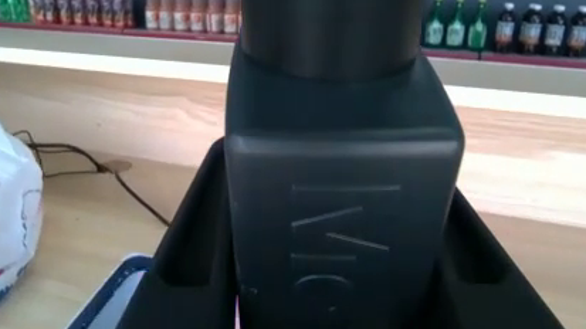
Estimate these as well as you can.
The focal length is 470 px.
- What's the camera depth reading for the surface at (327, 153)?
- approx. 6.6 cm
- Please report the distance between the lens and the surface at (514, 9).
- approx. 168.6 cm
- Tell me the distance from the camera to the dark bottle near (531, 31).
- approx. 159.6 cm
